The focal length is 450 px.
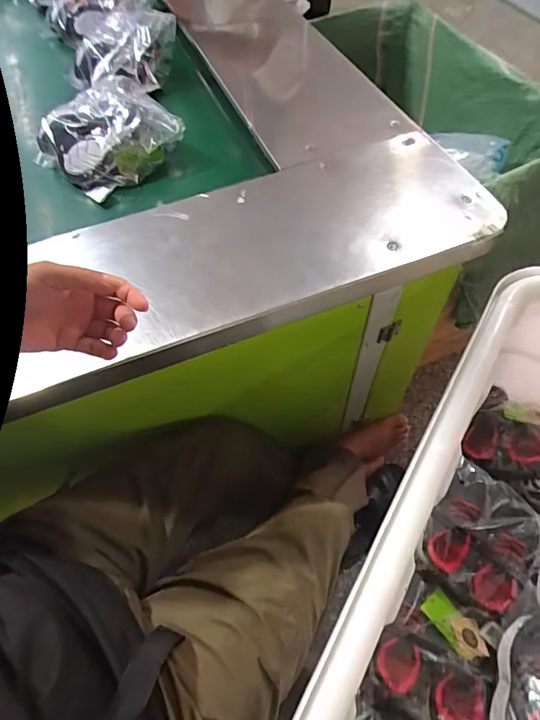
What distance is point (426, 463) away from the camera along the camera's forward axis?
1.613ft

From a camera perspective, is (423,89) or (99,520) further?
(423,89)

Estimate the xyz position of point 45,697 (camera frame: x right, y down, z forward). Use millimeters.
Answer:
(-166, 249, 328)

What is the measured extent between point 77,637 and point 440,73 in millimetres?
1346

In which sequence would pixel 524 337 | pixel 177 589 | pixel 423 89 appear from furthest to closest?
pixel 423 89
pixel 524 337
pixel 177 589

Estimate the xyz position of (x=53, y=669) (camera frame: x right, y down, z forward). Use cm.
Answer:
(-16.8, 24.0, 34.6)

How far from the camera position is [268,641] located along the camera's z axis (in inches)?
18.76

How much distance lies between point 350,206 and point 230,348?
0.27 metres

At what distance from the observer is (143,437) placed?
0.66m

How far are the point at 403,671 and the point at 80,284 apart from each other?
58.8cm

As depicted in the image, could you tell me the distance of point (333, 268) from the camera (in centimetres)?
56.5

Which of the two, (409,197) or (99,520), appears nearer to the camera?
(99,520)

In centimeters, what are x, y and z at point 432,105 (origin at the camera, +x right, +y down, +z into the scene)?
(42.1, -66.2, 115.9)

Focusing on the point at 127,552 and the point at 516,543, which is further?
the point at 516,543

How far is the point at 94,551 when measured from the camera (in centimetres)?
51.0

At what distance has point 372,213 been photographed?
2.061 feet

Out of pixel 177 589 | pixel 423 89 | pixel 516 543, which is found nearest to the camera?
pixel 177 589

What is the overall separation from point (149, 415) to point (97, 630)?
0.30m

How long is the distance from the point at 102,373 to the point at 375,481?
0.77 m

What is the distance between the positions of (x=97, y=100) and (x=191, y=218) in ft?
0.90

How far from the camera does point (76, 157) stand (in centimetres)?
69.7

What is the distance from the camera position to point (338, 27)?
3.875ft

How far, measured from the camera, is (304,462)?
1001 mm
